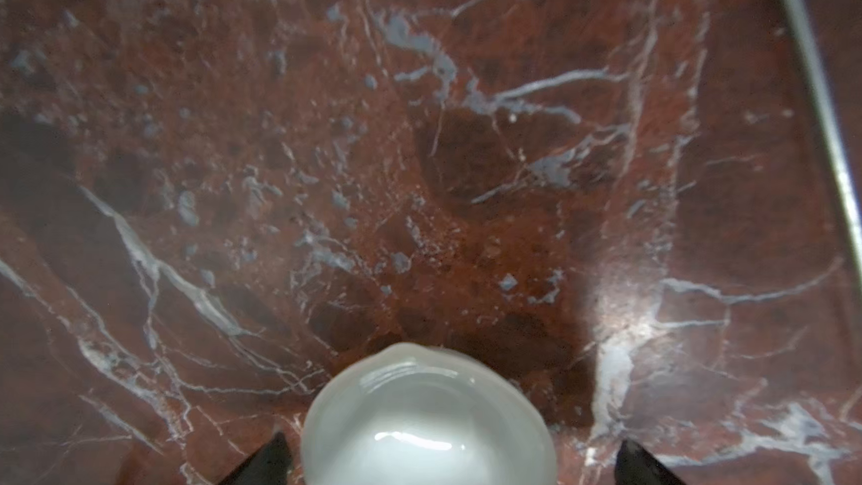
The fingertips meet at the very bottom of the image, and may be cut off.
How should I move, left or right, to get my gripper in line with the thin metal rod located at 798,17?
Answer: right
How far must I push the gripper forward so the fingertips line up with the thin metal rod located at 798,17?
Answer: 0.9 in
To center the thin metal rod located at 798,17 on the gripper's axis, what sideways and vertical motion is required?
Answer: 2.9 in to the right, then 3.9 in up
